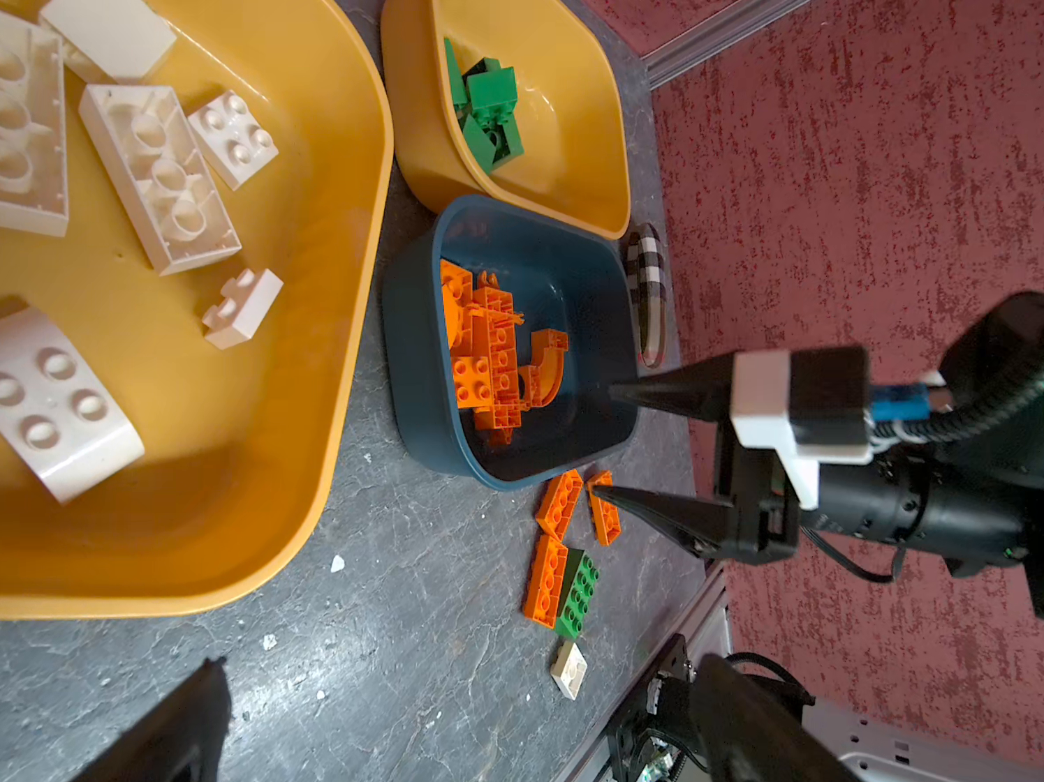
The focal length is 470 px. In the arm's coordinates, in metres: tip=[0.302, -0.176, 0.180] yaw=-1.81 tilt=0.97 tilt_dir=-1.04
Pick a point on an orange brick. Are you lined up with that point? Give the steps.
Orange brick: at (552, 553)
Where the gripper would land if it went straight down: (250, 600)
Error right in the image ≈ 0.283 m
Error up in the image ≈ -0.016 m (as if seen from straight overhead; perspective puts the point's pixel above the landing spot)
Image right, in the arm's axes = (cos(yaw), sin(yaw)) = (cos(-1.81), sin(-1.81)) = (-0.237, -0.972)
Image up, in the arm's axes = (-sin(yaw), cos(yaw)) = (0.972, -0.237)
Move = error right × image right + error up × image up = 0.283 × (-0.237, -0.972) + (-0.016) × (0.972, -0.237) = (-0.083, -0.271) m
New position = tip + move = (0.302, -0.176) + (-0.083, -0.271) = (0.219, -0.447) m
Distance to move = √((-0.083)² + (-0.271)²) = 0.283 m
Lined up (within 0.02 m)? 0.283 ≥ 0.02, so no
